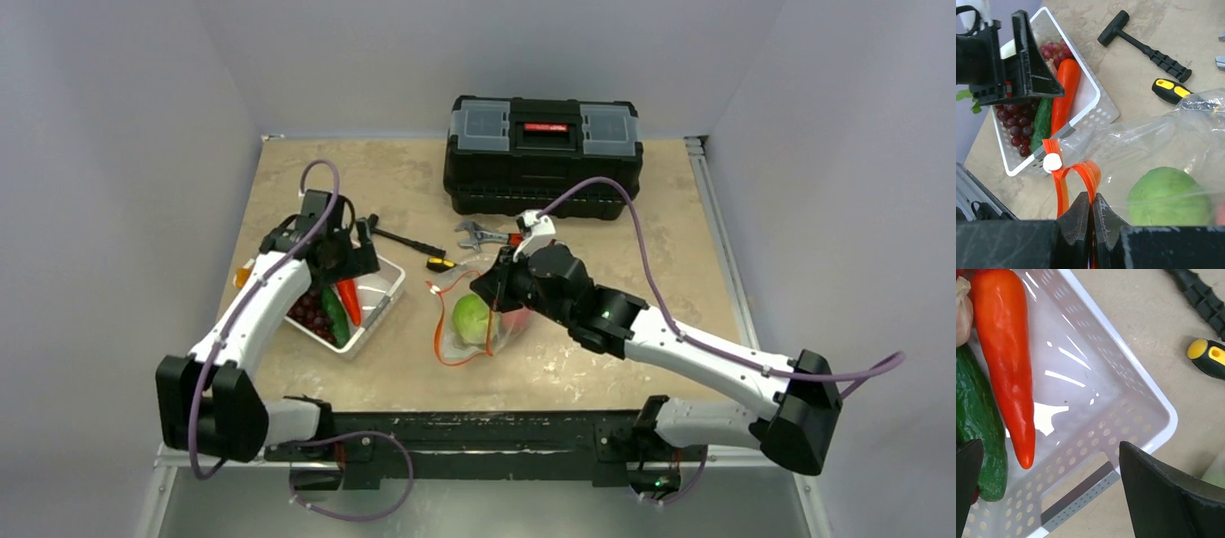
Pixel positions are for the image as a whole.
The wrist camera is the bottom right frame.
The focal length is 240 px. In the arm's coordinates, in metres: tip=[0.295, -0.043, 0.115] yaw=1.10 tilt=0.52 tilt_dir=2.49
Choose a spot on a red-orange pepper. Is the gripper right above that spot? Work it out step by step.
Red-orange pepper: pixel (1007, 359)
Going straight down, the gripper lands at: (1043, 394)
Offset right in the image ≈ -0.030 m
Offset up in the image ≈ 0.042 m
Image right, in the arm's axes = (cos(yaw), sin(yaw)) = (cos(1.10), sin(1.10)) = (0.454, 0.891)
Image up, in the arm's axes = (-sin(yaw), cos(yaw)) = (-0.891, 0.454)
Move = offset right × image right + offset up × image up = -0.030 × (0.454, 0.891) + 0.042 × (-0.891, 0.454) = (-0.051, -0.008) m
Goal = tip + move = (0.295, -0.043) + (-0.051, -0.008) = (0.244, -0.051) m
Length of the move = √((-0.051)² + (-0.008)²) = 0.052 m
Lined up (within 0.02 m)? 0.052 ≥ 0.02, so no
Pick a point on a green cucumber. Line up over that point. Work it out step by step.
Green cucumber: pixel (972, 415)
Going straight down, the gripper lands at: (1043, 394)
Offset right in the image ≈ -0.063 m
Offset up in the image ≈ -0.006 m
Image right, in the arm's axes = (cos(yaw), sin(yaw)) = (cos(1.10), sin(1.10)) = (0.454, 0.891)
Image up, in the arm's axes = (-sin(yaw), cos(yaw)) = (-0.891, 0.454)
Move = offset right × image right + offset up × image up = -0.063 × (0.454, 0.891) + (-0.006) × (-0.891, 0.454) = (-0.023, -0.059) m
Goal = tip + move = (0.295, -0.043) + (-0.023, -0.059) = (0.272, -0.102) m
Length of the move = √((-0.023)² + (-0.059)²) = 0.063 m
Lined up before the move (within 0.02 m)? 0.063 ≥ 0.02, so no
